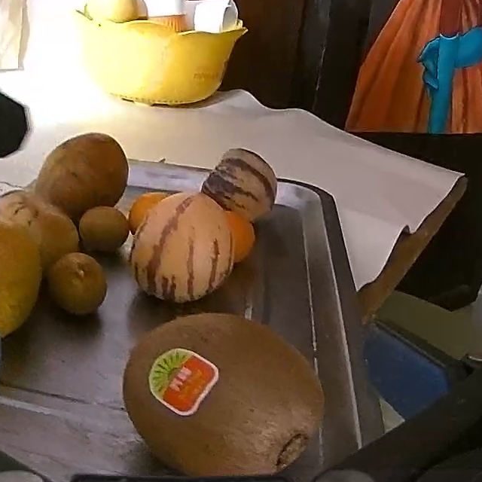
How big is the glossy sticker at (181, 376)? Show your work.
True size ≈ 1.8 cm
Endpoints: (163, 405), (197, 353)
Size in the image = √((197 - 163)² + (405 - 353)²) = 62 px
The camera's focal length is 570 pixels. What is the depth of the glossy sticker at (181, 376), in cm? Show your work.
Depth = focal length · true size / size in the image = 570 · 1.8 / 62 = 16.5 cm
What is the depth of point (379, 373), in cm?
11.0
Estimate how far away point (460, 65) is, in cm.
110.2
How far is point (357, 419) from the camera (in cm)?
18.2
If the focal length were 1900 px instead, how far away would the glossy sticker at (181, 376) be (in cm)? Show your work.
Depth = focal length · true size / size in the image = 1900 · 1.8 / 62 = 55.2 cm
